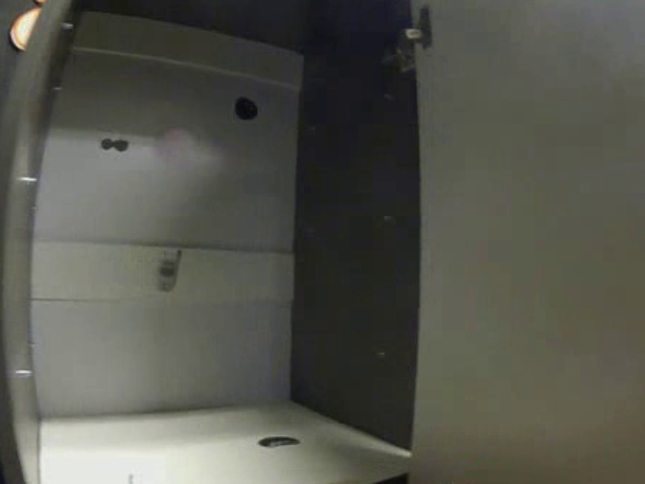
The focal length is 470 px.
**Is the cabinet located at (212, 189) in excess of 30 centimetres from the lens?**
yes

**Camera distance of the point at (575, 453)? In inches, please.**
10.6

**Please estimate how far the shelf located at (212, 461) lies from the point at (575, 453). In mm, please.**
334

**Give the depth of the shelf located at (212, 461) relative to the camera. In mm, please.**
400

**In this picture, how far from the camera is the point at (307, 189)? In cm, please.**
64.2

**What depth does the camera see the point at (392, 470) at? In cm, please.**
39.7

